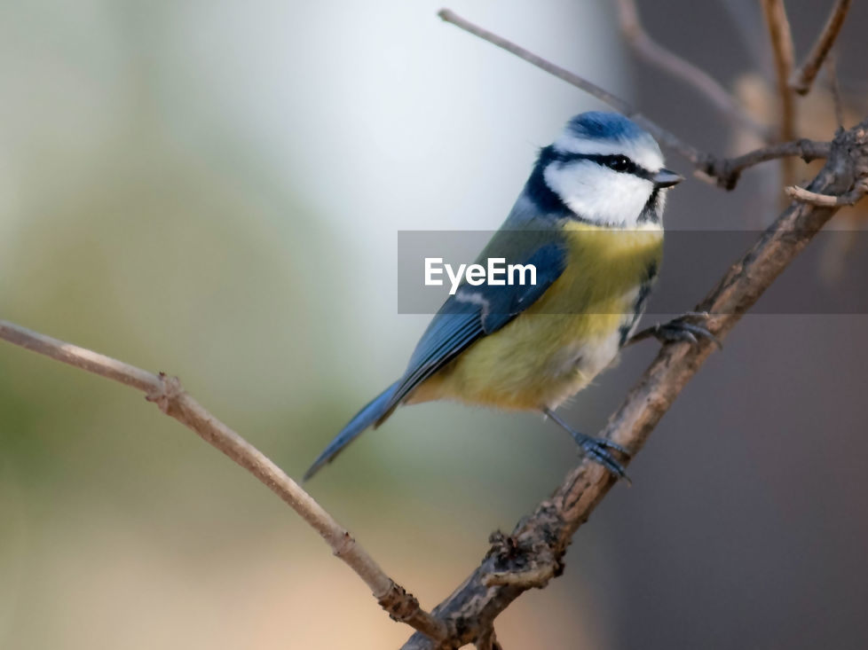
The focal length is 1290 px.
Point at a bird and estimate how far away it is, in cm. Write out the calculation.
Location: (566, 293)
Edge pixels: (307, 480), (658, 145)
Apparent span = √((658 - 307)² + (480 - 145)²) = 485 px
Actual span ≈ 11.0 cm
Depth = focal length · actual span / apparent span = 1290 · 11.0 / 485 = 29.3 cm
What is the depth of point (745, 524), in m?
0.389
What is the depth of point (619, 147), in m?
0.292
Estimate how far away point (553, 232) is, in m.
0.299
